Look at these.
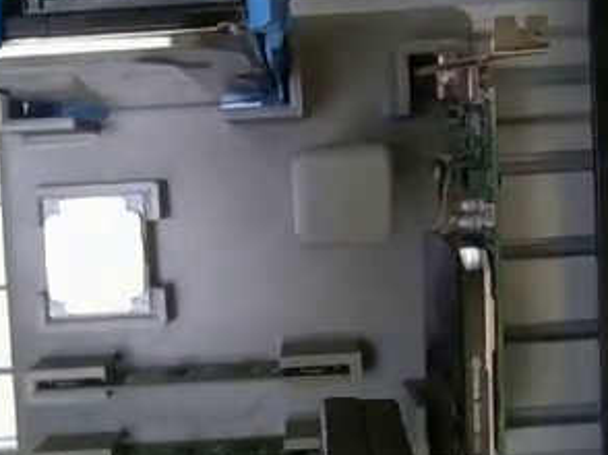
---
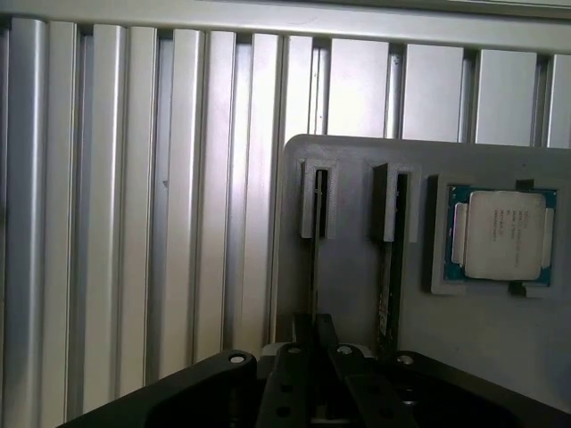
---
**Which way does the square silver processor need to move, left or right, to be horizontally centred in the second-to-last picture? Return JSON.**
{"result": "right"}

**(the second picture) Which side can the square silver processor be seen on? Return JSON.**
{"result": "right"}

